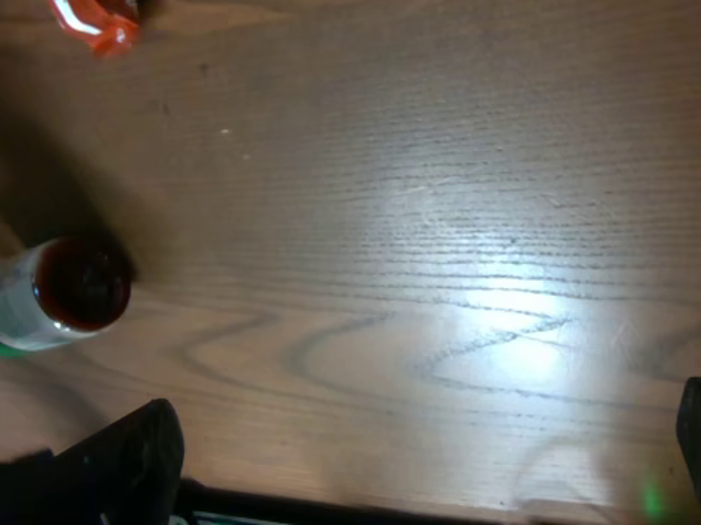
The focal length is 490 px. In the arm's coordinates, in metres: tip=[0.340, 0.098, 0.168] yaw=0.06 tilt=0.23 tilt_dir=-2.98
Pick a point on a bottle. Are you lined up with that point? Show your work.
Bottle: at (29, 297)
Spot straight below the gripper: (497, 170)
Offset right in the image ≈ -0.266 m
Offset up in the image ≈ -0.079 m
Image right, in the arm's axes = (cos(yaw), sin(yaw)) = (cos(0.06), sin(0.06)) = (0.998, 0.060)
Image up, in the arm's axes = (-sin(yaw), cos(yaw)) = (-0.060, 0.998)
Move = offset right × image right + offset up × image up = -0.266 × (0.998, 0.060) + (-0.079) × (-0.060, 0.998) = (-0.261, -0.095) m
New position = tip + move = (0.340, 0.098) + (-0.261, -0.095) = (0.079, 0.003) m
Length of the move = √((-0.261)² + (-0.095)²) = 0.278 m
Lined up (within 0.02 m)? 0.278 ≥ 0.02, so no
